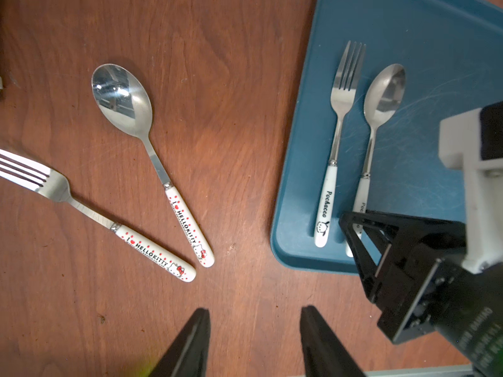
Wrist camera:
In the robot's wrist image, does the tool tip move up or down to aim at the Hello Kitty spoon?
up
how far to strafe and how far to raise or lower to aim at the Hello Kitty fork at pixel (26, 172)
left: 18.3 cm; up: 2.4 cm
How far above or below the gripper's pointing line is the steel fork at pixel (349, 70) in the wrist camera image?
up: 9.2 cm
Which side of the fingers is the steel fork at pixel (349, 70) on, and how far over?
right: 8.3 cm
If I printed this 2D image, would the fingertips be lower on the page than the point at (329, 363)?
no
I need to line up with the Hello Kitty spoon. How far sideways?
left: 9.9 cm
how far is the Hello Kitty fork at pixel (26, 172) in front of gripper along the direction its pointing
approx. 9.3 cm
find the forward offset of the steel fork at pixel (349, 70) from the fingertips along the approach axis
approx. 15.5 cm
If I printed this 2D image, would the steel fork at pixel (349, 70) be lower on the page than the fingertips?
no
